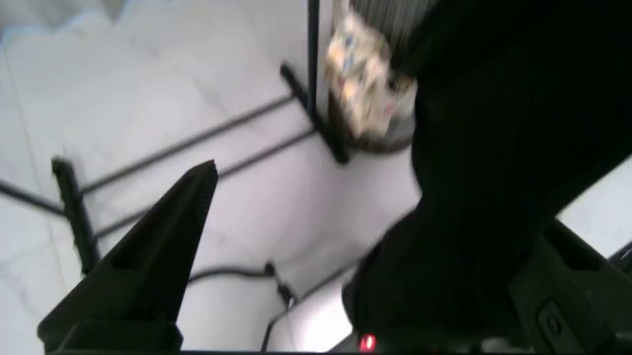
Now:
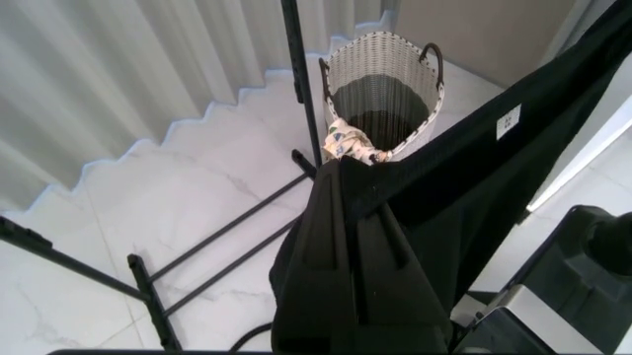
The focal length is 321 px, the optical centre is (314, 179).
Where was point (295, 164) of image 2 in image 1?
[283, 80]
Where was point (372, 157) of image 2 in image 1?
[391, 81]
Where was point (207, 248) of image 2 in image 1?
[157, 165]
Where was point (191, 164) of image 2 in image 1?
[151, 56]
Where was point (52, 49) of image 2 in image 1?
out of view
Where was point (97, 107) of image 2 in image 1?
out of view
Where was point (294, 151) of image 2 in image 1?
[285, 63]
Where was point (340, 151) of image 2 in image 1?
[348, 62]
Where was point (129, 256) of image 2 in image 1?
[54, 159]
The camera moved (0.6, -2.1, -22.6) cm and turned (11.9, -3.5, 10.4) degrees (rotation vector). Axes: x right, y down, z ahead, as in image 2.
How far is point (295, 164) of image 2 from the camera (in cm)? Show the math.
Same point in image 1: (283, 80)
Lens distortion: small
Corrected for the turn = (283, 80) rotated by (-11.9, 3.5, -10.4) degrees = (293, 155)
Parallax in y = 155 - 164 = -9 px, too small to triangulate
Estimated depth ≈ 134.1 cm
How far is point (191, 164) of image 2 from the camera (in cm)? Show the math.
Same point in image 1: (151, 56)
Lens distortion: small
Corrected for the turn = (151, 56) rotated by (-11.9, 3.5, -10.4) degrees = (169, 157)
Parallax in x = 169 - 191 = -22 px
Pixels from centre = 169 - 314 = -145 px
Depth = (focal length × move right - pixels from centre × move ahead) / parallax = (321 × 0.6 - (-145) × (-22.6)) / (-22) = (192.6 - 3277) / (-22) = -3084.4 / (-22) = 140.2 cm
